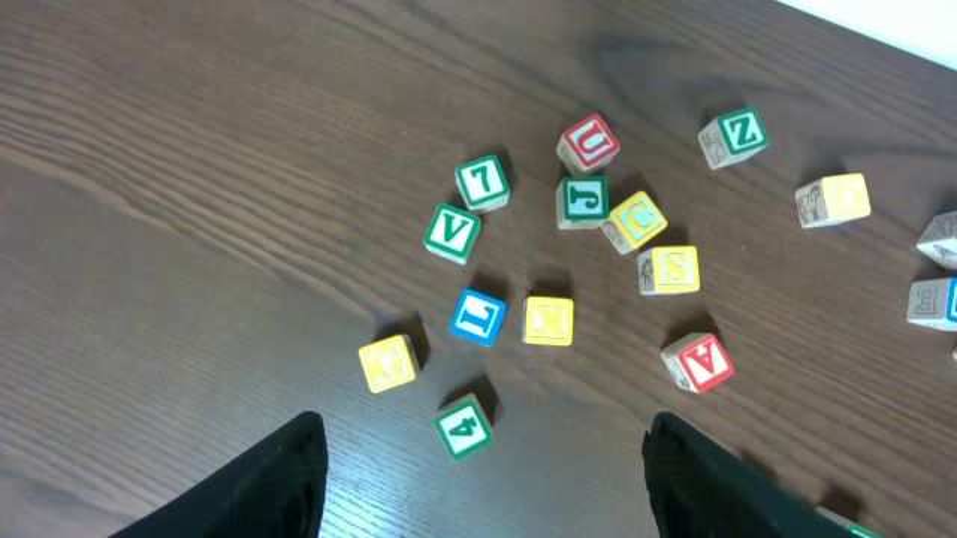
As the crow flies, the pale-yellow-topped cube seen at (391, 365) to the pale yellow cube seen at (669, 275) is 191 mm.
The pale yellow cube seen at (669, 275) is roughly 37 mm across.
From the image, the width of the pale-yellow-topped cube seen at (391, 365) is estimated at 33 mm.
